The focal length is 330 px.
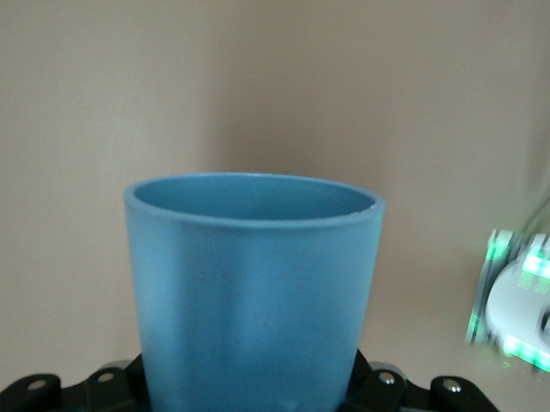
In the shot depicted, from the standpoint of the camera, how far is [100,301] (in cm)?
40.1

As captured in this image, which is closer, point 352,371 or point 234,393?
point 234,393

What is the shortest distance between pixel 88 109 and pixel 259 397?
1.257 ft

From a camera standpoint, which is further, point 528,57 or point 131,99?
point 528,57

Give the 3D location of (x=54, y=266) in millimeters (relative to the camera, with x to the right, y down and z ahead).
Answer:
(-258, 66, 382)

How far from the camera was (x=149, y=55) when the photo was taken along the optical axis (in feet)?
1.237

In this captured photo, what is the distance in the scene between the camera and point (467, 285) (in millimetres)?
554

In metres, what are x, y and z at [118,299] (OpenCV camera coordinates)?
(-0.196, 0.111, 0.407)

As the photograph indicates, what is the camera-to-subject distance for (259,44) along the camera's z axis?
40.8 centimetres

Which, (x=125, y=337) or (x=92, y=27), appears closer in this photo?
(x=92, y=27)

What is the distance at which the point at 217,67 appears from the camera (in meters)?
0.399

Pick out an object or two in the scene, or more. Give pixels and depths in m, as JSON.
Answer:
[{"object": "cup", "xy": [254, 291], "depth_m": 0.081}]

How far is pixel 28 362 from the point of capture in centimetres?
38.9

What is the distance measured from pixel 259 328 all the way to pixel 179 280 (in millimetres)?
23

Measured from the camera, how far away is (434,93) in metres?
0.485

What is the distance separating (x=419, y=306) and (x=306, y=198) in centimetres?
47.1

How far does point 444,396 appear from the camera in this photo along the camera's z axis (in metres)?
0.097

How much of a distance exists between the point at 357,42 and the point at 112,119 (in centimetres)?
32.6
